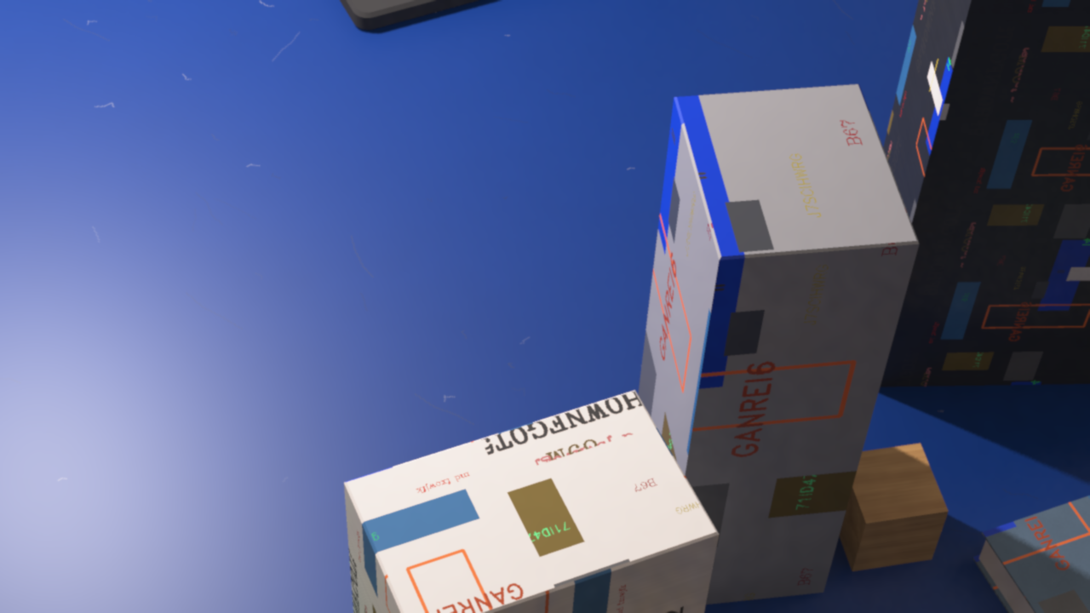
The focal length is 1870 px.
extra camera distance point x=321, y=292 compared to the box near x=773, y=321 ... 23.8 cm.
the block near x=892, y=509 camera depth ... 75.6 cm.
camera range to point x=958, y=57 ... 69.5 cm.
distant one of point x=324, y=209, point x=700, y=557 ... Point x=324, y=209.
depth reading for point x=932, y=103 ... 72.8 cm.
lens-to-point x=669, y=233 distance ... 68.2 cm.
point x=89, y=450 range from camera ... 80.4 cm.
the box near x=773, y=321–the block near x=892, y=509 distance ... 16.0 cm.
